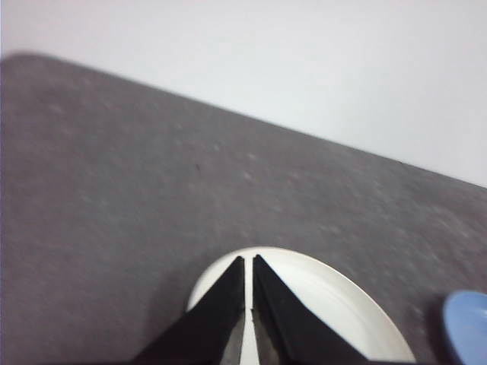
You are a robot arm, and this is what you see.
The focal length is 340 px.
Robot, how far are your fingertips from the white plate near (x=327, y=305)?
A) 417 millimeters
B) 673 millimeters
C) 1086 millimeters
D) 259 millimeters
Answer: D
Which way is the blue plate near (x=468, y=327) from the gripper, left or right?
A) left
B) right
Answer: B
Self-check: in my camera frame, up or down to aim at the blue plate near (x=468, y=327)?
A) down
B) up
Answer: A
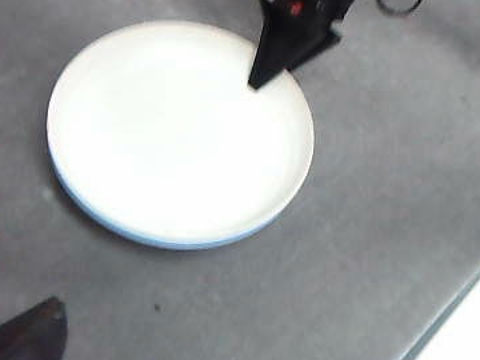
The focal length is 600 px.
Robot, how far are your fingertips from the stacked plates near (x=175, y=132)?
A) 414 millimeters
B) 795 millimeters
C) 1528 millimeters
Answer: A
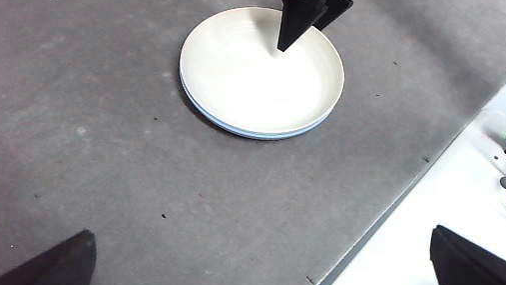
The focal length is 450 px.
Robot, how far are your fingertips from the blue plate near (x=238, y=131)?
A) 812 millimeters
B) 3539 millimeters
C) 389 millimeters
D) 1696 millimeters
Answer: C
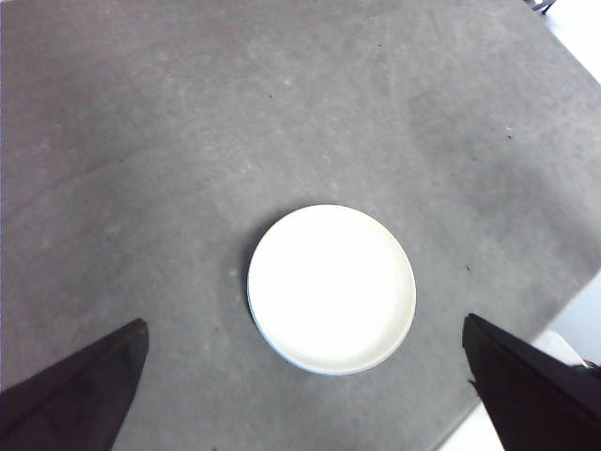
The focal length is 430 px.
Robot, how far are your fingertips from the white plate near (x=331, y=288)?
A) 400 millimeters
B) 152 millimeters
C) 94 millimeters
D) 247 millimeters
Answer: A
